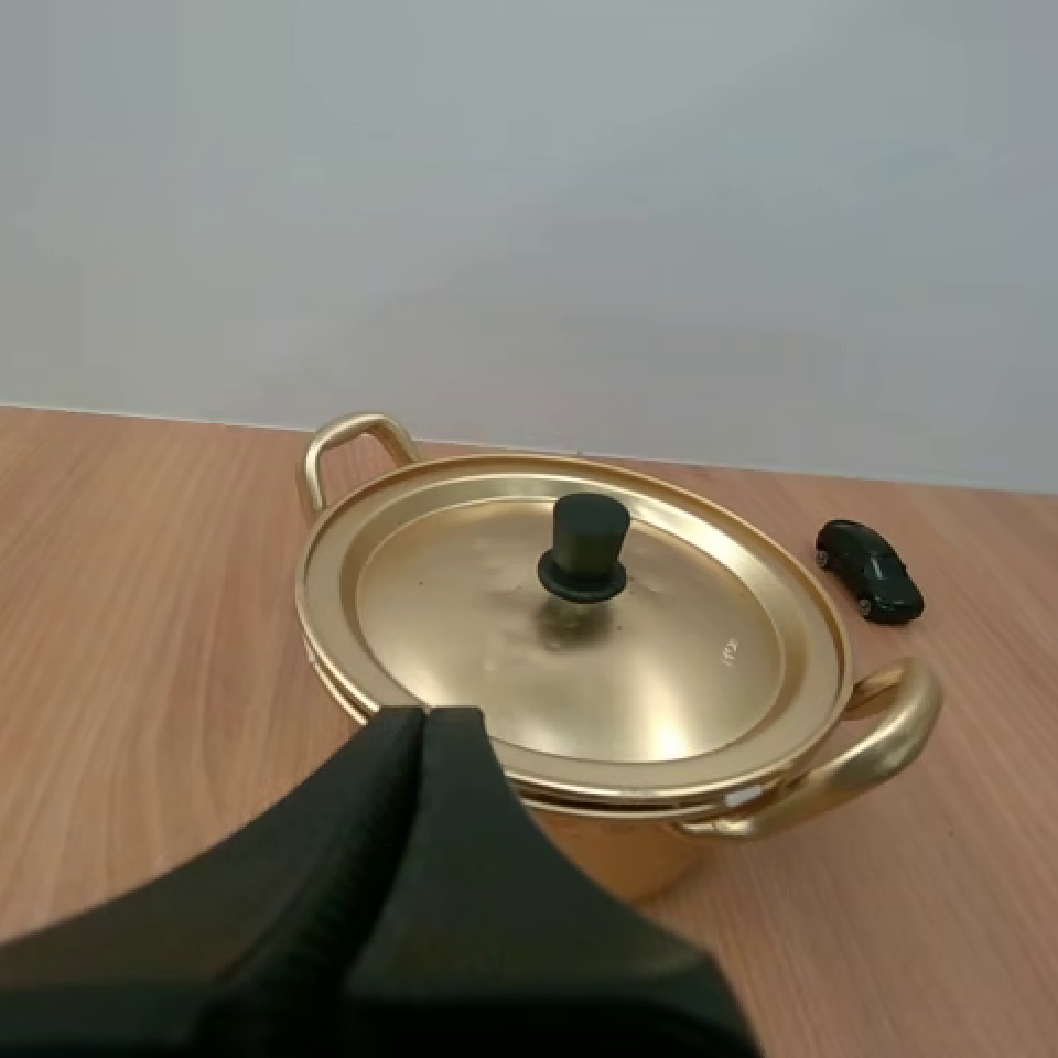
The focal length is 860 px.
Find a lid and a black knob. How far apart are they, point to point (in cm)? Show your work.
Lid: at (651, 660), depth ≈ 23.7 cm
Black knob: at (583, 571), depth ≈ 24.5 cm
Offset in the image plane ≈ 3.0 cm
Depth offset = 24.5 − 23.7 = 0.8 cm
Distance = √(offset in the image plane² + depth offset²) = √(3.0² + 0.8²) = 3.1 cm
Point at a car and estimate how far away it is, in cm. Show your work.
Position in the image: (851, 549)
Edges: (827, 523), (911, 620)
Size in the image = √((911 − 827)² + (620 − 523)²) = 128 px
Actual size ≈ 6.5 cm
Distance = focal length × actual size / size in the image = 860 × 6.5 / 128 = 43.7 cm
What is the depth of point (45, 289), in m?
0.430
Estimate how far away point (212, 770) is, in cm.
27.5
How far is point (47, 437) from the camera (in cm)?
43.7
